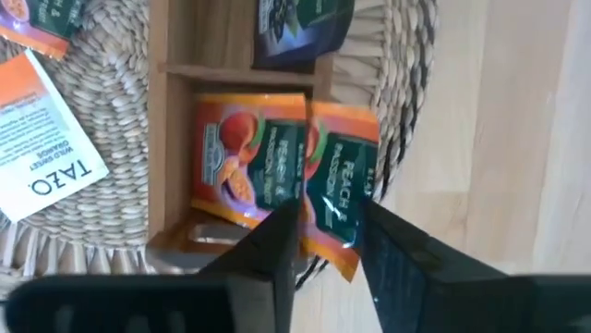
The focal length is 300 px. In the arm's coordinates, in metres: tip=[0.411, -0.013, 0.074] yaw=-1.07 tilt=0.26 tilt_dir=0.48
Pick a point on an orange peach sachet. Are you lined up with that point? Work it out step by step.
Orange peach sachet: at (334, 189)
Going straight down, the gripper lands at: (325, 217)
Offset right in the image ≈ 0.004 m
Offset up in the image ≈ 0.011 m
Image right, in the arm's axes = (cos(yaw), sin(yaw)) = (cos(-1.07), sin(-1.07)) = (0.480, -0.877)
Image up, in the arm's axes = (-sin(yaw), cos(yaw)) = (0.877, 0.480)
Move = offset right × image right + offset up × image up = 0.004 × (0.480, -0.877) + 0.011 × (0.877, 0.480) = (0.012, 0.002) m
New position = tip + move = (0.411, -0.013) + (0.012, 0.002) = (0.423, -0.011) m
Length of the move = √(0.012² + 0.002²) = 0.012 m
Lined up (within 0.02 m)? 0.012 < 0.02, so yes
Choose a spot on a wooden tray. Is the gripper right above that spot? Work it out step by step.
Wooden tray: at (159, 139)
Going straight down, the gripper lands at: (325, 217)
Offset right in the image ≈ -0.073 m
Offset up in the image ≈ 0.029 m
Image right, in the arm's axes = (cos(yaw), sin(yaw)) = (cos(-1.07), sin(-1.07)) = (0.480, -0.877)
Image up, in the arm's axes = (-sin(yaw), cos(yaw)) = (0.877, 0.480)
Move = offset right × image right + offset up × image up = -0.073 × (0.480, -0.877) + 0.029 × (0.877, 0.480) = (-0.010, 0.078) m
New position = tip + move = (0.411, -0.013) + (-0.010, 0.078) = (0.401, 0.065) m
Length of the move = √((-0.010)² + 0.078²) = 0.079 m
Lined up (within 0.02 m)? 0.079 ≥ 0.02, so no
